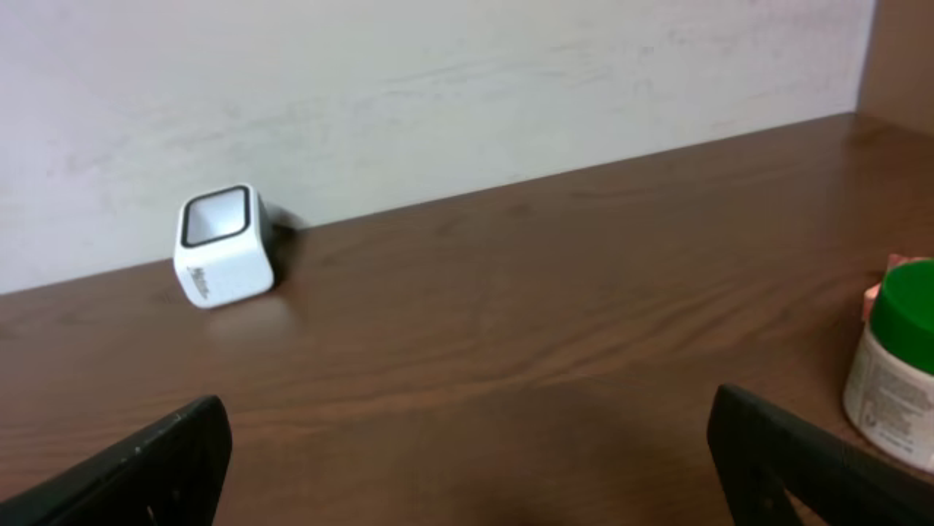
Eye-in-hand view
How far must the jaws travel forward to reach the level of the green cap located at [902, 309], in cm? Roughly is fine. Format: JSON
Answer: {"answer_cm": 12}
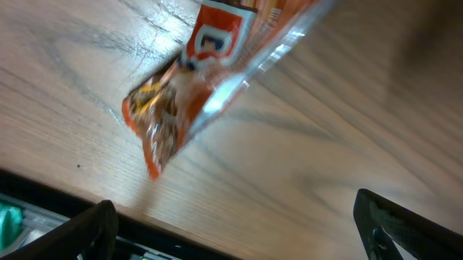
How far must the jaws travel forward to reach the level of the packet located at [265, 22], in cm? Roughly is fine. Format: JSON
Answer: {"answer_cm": 5}
